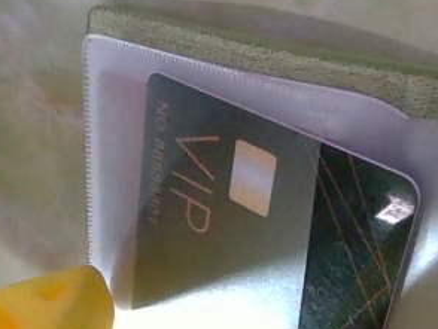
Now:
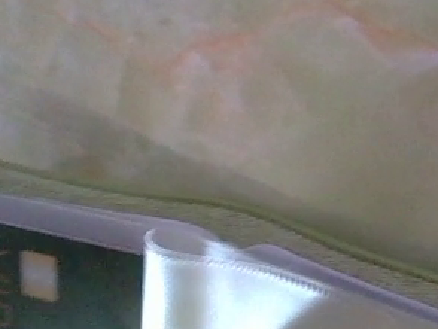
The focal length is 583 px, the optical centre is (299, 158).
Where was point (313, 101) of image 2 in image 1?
out of view
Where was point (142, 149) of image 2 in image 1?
[299, 8]
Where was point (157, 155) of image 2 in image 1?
[323, 15]
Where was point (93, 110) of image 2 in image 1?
out of view
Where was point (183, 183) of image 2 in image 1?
[363, 54]
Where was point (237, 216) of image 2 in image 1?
out of view
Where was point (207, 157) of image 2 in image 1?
[408, 11]
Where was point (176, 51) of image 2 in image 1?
out of view
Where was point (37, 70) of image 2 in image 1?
out of view
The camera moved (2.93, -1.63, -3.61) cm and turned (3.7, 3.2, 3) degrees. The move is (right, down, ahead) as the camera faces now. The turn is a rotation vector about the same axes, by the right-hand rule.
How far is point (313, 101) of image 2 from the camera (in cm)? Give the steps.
In image 1: out of view, so can't triangulate
Estimated depth ≈ 10.7 cm
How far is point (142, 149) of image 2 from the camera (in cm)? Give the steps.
In image 1: (299, 8)
Lens distortion: small
With the camera's turn undone = (299, 8) rotated by (-3.7, -3.2, -3) degrees = (260, 48)
Shift in x = 260 - 142 = 118 px
Pixels from centre = 260 - 299 = -39 px
Depth = (focal length · move right - pixels from centre · move ahead) / shift = (583 · 2.93 - (-39) · (-3.61)) / 118 = (1708.19 - 140.79) / 118 = 1567.4 / 118 = 13.3 cm
